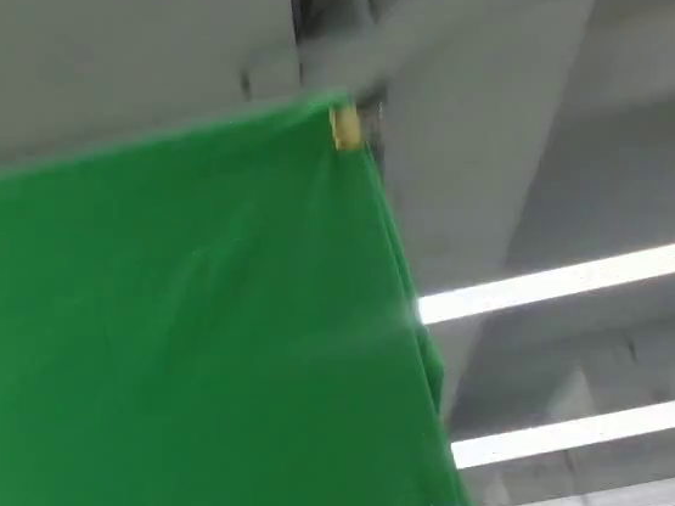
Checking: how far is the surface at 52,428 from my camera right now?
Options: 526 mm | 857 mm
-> 526 mm
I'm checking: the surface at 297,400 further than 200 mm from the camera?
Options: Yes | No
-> Yes
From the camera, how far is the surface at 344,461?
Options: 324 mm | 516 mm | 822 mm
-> 516 mm
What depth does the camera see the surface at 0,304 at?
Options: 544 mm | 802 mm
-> 544 mm
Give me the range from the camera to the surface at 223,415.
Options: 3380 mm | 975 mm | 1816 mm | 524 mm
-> 524 mm
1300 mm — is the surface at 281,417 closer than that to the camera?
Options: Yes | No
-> Yes
